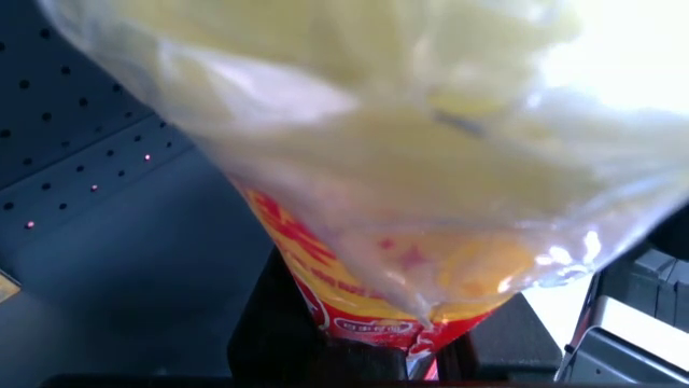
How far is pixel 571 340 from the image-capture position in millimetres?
448

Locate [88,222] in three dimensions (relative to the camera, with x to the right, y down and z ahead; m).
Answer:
(-0.217, 0.020, 0.296)

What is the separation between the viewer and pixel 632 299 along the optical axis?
17.50 inches

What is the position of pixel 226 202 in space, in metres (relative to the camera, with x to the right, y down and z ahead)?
(-0.114, 0.003, 0.342)

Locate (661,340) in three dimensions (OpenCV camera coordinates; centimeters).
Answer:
(37.5, 16.6, 40.9)

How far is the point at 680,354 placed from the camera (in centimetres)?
39.8

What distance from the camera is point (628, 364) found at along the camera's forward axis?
406 mm

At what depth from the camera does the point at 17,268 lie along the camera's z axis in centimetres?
26.3

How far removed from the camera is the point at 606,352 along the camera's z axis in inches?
16.31

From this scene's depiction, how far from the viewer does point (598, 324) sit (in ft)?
1.37

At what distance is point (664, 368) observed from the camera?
1.285 feet

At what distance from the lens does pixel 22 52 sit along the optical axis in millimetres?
210
